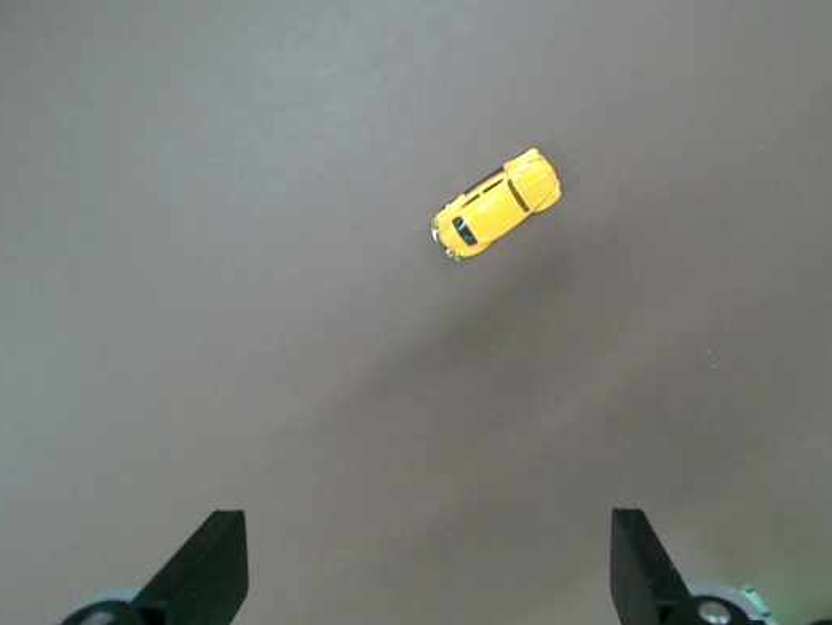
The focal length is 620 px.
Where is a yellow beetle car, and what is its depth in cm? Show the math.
Location: (522, 189)
Edge pixels: (438, 243), (553, 168)
Apparent size = √((553 - 438)² + (243 - 168)²) = 137 px
Real size ≈ 10.9 cm
Depth = focal length · real size / apparent size = 620 · 10.9 / 137 = 49.3 cm
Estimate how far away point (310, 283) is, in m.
0.509
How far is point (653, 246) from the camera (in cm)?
53.3
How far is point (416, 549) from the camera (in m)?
0.572
